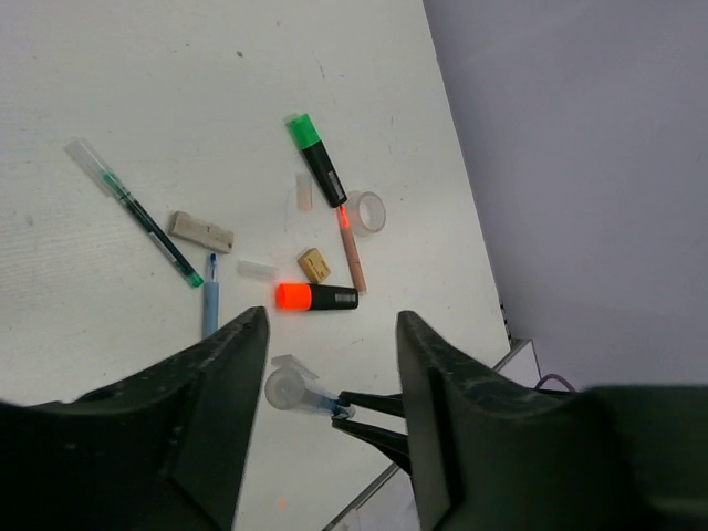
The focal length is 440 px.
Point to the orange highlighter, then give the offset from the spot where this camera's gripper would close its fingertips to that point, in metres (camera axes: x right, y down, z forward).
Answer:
[315,297], offset (-0.025, 0.011, 0.293)

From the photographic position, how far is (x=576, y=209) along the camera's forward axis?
678 millimetres

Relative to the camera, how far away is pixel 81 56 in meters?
0.329

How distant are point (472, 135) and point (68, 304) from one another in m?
0.664

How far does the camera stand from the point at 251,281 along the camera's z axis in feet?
1.349

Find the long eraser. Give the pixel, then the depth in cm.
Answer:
(201, 231), 37.0 cm

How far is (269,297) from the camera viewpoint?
423 millimetres

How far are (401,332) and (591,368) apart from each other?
2.443 feet

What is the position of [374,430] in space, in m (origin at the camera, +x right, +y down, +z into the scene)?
(0.014, 0.081, 0.217)

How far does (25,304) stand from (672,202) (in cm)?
74.6

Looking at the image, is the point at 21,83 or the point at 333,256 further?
the point at 333,256

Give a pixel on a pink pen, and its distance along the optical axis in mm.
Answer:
(352, 252), 500 mm

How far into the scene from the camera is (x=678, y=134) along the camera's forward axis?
1.878 feet

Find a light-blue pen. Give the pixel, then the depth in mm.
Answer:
(211, 297), 374 mm

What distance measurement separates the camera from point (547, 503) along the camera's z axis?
0.043 meters

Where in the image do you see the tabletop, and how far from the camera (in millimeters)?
(112, 90), 342 millimeters

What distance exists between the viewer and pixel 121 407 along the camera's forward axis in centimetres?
6.5

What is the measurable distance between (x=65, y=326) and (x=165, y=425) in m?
0.289

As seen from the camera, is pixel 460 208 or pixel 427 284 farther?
pixel 460 208

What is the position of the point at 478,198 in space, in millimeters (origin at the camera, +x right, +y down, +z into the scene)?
(238, -127, 777)

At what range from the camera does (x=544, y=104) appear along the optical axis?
26.19 inches

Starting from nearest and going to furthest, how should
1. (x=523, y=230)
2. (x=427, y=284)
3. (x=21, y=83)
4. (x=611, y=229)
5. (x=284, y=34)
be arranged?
1. (x=21, y=83)
2. (x=284, y=34)
3. (x=427, y=284)
4. (x=611, y=229)
5. (x=523, y=230)

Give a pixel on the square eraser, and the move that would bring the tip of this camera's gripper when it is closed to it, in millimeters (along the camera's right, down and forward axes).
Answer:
(315,264), offset (-26, -22, 304)
